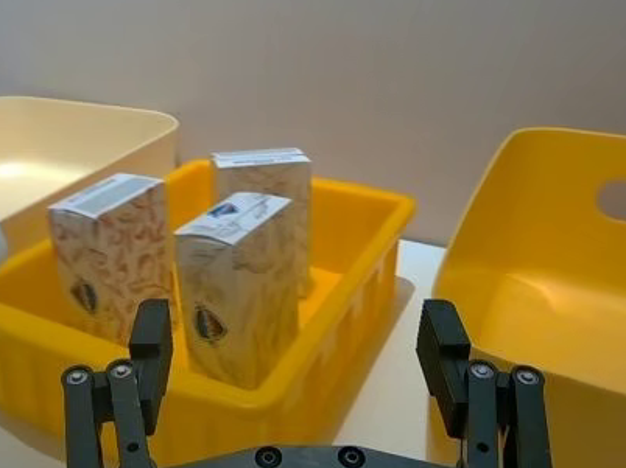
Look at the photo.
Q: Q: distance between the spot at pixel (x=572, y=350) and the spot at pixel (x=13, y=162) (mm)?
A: 556 mm.
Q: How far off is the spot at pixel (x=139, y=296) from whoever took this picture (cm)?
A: 34.3 cm.
